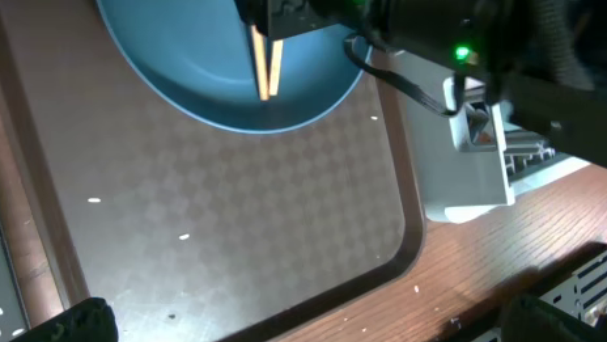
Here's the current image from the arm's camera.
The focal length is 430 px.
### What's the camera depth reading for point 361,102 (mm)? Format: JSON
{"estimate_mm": 384}

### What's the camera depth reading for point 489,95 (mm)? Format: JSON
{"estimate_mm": 163}

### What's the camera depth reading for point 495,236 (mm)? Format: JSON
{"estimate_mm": 470}

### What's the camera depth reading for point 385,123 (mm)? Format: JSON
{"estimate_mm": 395}

